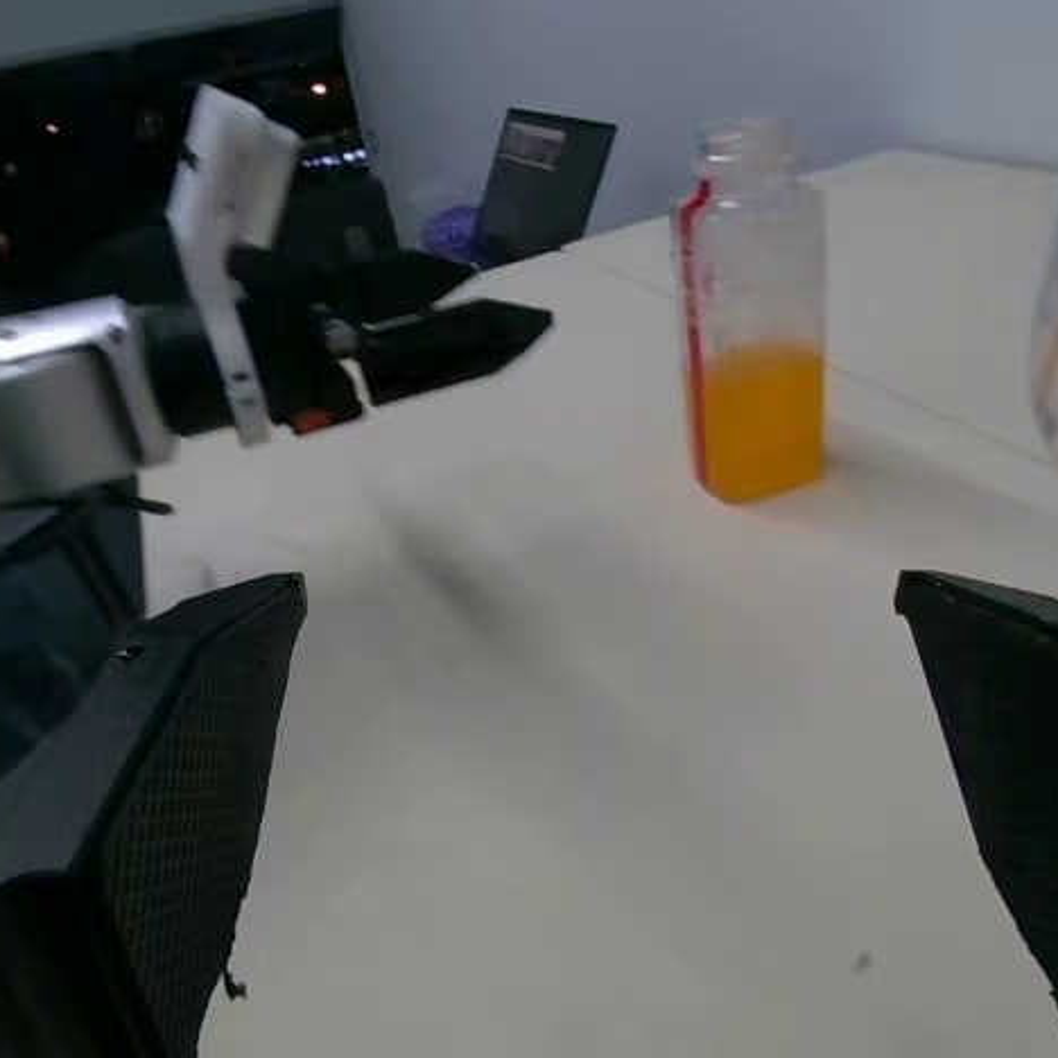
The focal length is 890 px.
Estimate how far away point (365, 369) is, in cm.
31.2
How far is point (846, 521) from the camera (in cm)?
37.8
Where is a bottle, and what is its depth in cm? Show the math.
Position in the image: (753, 222)
Edges: (749, 123), (749, 500)
Span in the image = 500 - 123 = 377 px
Physical span ≈ 15.8 cm
Depth = focal length * physical span / span in the image = 890 * 15.8 / 377 = 37.3 cm
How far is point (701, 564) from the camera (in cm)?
37.2
